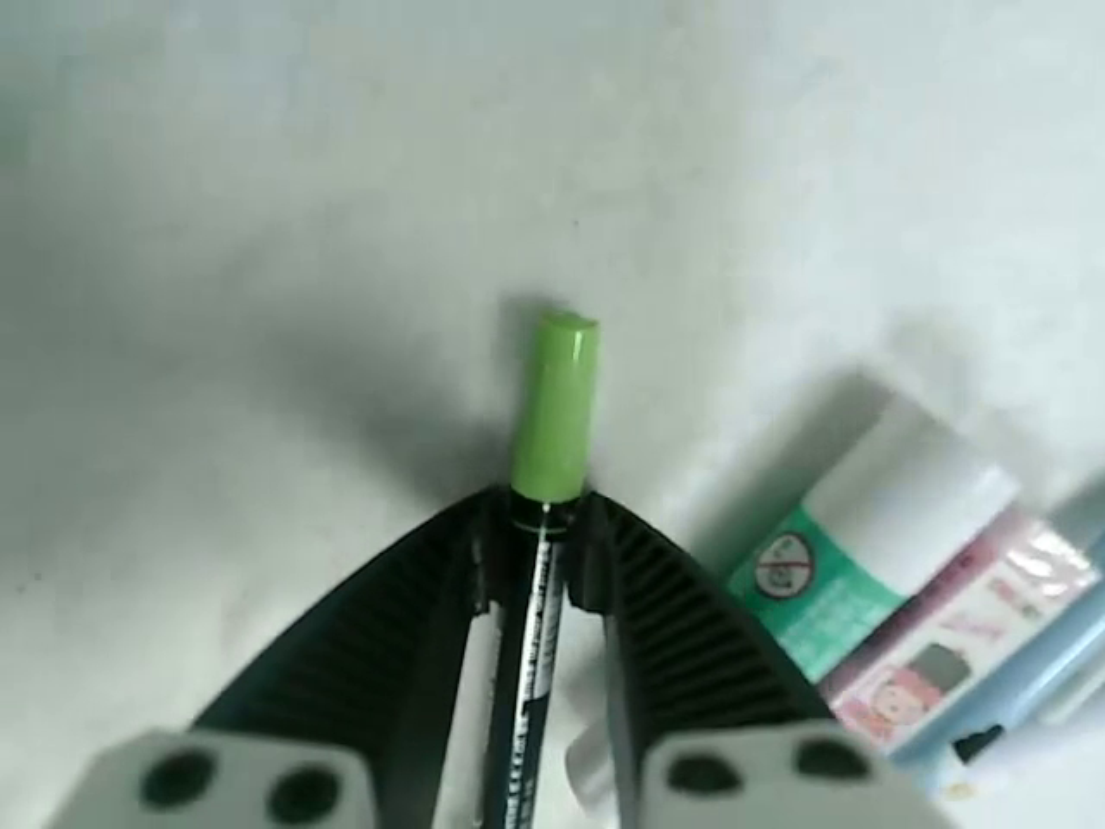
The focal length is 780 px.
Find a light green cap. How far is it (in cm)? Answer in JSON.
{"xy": [556, 403], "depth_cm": 11.7}
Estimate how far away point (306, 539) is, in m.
0.124
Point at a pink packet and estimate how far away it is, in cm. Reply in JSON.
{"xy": [959, 627], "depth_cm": 12.9}
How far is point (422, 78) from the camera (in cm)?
9.9
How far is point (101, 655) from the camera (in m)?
0.131
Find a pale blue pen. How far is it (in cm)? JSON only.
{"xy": [1036, 664], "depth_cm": 13.5}
